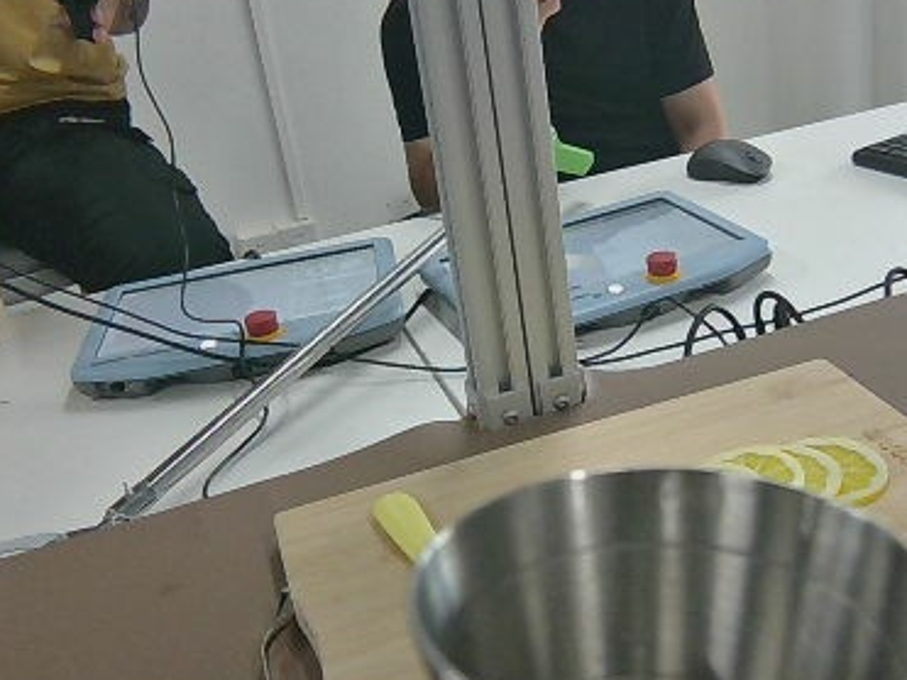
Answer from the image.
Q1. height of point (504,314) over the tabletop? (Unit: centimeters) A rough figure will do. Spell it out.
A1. Seven centimetres.

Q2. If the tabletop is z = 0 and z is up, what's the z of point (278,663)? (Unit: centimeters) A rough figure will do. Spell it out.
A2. Zero centimetres.

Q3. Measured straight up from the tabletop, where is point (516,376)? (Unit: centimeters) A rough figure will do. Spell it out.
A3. Four centimetres.

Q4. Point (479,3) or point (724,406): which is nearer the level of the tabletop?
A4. Point (724,406).

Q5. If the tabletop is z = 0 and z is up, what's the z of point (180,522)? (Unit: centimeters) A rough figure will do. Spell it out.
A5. Zero centimetres.

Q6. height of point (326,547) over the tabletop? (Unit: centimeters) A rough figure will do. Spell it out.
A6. Two centimetres.

